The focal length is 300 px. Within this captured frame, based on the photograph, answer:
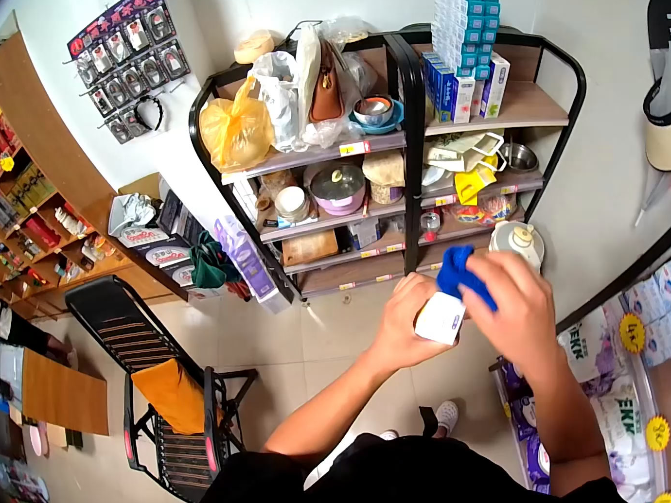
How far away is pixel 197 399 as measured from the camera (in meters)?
1.051

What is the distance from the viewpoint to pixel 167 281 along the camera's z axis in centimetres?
175.0

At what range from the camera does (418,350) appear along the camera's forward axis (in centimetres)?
32.4

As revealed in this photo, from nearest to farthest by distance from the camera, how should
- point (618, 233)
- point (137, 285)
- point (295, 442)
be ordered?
1. point (295, 442)
2. point (618, 233)
3. point (137, 285)

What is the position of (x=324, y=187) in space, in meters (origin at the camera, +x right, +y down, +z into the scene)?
(-0.047, -0.257, 1.196)

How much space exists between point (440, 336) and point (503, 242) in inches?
43.82

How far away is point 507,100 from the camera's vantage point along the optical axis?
0.981 metres

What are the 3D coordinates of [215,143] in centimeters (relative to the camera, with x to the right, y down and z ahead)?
(-38.4, -32.7, 83.3)

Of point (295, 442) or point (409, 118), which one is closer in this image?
point (295, 442)

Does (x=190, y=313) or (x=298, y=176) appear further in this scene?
(x=190, y=313)

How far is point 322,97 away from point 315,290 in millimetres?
1226

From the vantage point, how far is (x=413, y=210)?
1213 millimetres

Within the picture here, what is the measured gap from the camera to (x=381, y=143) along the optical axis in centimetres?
93.1

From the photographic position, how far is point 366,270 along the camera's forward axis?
1.761m

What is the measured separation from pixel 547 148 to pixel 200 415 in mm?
1939

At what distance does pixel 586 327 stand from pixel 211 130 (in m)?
1.292

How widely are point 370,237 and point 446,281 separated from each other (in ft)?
3.696

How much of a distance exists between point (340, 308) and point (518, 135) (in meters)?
1.423

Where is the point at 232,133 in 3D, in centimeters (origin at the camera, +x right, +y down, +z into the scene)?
(-32.7, -35.3, 82.3)

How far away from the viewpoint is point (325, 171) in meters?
1.170

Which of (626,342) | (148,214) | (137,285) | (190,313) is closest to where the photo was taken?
(626,342)

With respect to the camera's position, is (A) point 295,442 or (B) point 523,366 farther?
(A) point 295,442

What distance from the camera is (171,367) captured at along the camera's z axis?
103.8 cm
